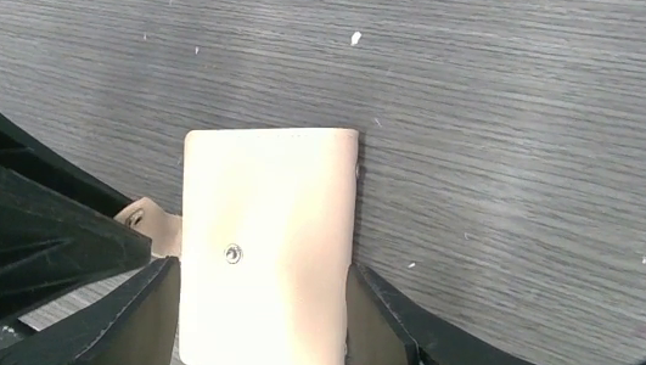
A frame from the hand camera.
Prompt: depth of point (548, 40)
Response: ~20.1 cm

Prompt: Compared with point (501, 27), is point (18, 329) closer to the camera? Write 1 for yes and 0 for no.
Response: 0

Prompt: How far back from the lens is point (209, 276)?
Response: ~22.2 cm

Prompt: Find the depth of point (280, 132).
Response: ~21.6 cm

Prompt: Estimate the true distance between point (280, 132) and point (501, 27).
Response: ~9.2 cm

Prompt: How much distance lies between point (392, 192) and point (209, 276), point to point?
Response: ~8.5 cm

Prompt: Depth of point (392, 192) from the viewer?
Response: ~21.6 cm

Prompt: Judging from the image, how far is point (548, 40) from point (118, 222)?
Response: ~17.3 cm

